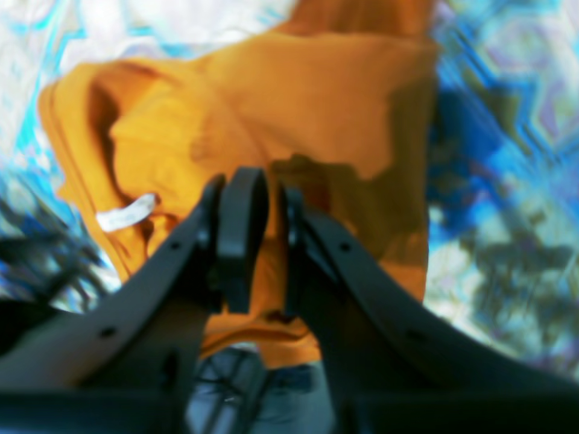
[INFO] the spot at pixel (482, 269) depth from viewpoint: 19.8 centimetres.
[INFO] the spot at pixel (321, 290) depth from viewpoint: 8.5 centimetres.
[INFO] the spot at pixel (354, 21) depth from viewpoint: 15.6 centimetres.
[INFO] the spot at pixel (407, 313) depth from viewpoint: 6.5 centimetres.
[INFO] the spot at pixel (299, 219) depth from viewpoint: 9.5 centimetres.
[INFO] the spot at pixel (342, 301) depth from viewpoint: 7.4 centimetres.
